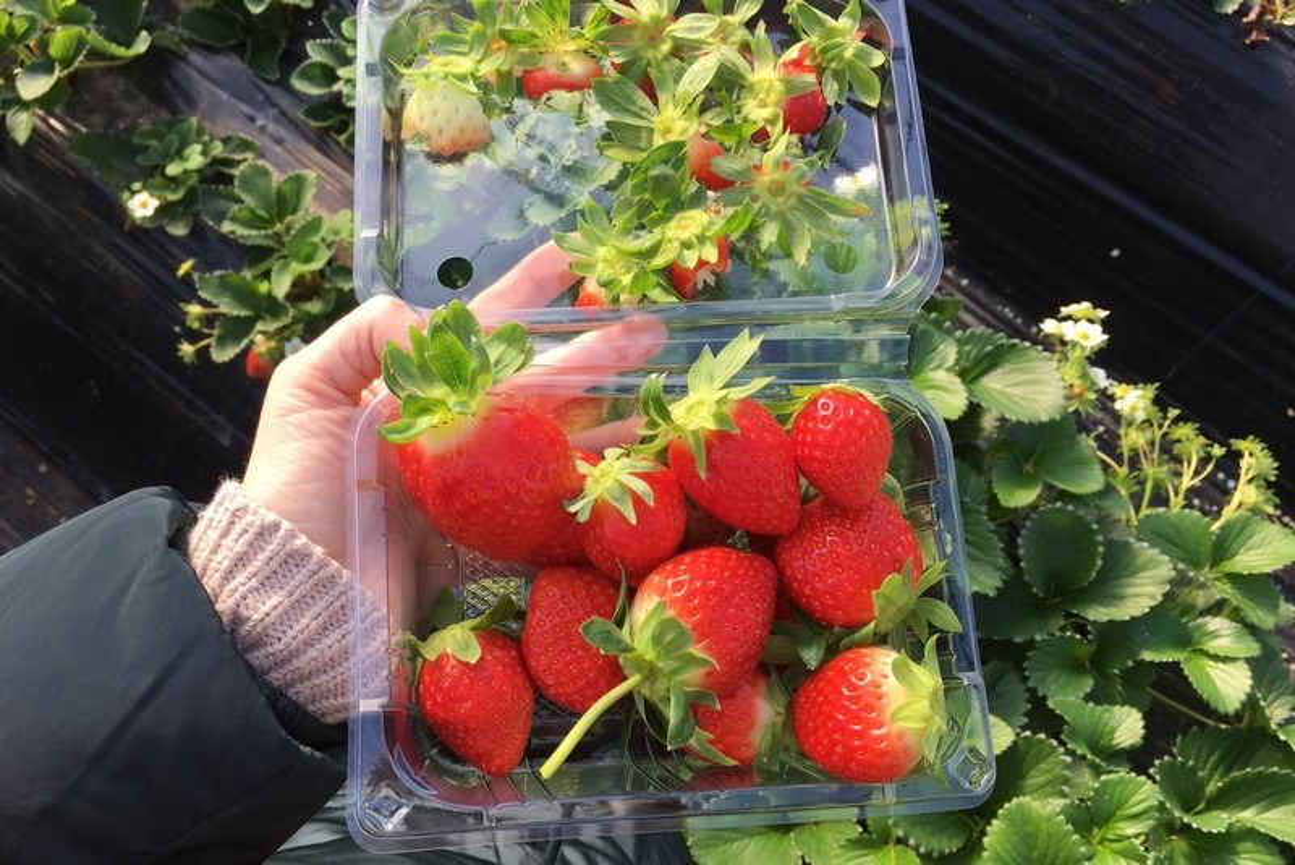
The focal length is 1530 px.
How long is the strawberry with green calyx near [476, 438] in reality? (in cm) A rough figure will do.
Around 7 centimeters
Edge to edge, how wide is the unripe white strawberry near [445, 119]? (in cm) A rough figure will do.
Around 3 centimeters
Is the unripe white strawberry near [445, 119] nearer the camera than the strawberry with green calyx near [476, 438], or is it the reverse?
The strawberry with green calyx
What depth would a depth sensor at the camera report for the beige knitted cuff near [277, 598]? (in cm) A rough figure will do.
Around 45 centimeters
